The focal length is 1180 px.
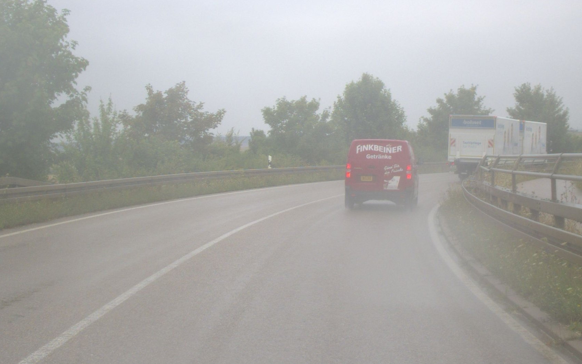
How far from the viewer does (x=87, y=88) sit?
1306 inches

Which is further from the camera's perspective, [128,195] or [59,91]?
[59,91]

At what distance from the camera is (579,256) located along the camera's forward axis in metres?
11.5

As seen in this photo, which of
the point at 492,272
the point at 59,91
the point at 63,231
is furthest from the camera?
the point at 59,91

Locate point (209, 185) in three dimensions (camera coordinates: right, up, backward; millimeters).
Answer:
(-2721, -129, -39286)

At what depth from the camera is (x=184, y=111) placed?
164 feet

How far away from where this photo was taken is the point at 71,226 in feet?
74.1

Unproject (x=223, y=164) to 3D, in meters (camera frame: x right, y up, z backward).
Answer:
(-3.02, 0.78, -52.49)

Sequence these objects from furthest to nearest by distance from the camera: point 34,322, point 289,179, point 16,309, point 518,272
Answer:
point 289,179
point 518,272
point 16,309
point 34,322

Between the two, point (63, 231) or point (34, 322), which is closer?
point (34, 322)

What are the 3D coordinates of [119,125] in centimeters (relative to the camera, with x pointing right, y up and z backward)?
(-665, 218, -4563)

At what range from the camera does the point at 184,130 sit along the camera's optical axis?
164 ft

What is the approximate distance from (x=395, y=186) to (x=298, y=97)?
38842 mm

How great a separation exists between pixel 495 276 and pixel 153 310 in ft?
15.6

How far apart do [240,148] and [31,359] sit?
57.0 meters

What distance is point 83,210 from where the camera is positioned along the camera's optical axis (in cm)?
2618

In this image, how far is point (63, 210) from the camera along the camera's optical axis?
944 inches

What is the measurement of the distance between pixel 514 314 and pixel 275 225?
13090 mm

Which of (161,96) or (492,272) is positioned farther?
(161,96)

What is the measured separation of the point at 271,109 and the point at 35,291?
56.8 metres

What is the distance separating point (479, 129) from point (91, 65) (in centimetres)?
3331

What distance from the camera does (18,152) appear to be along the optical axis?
32025 mm

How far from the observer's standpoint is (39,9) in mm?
33819
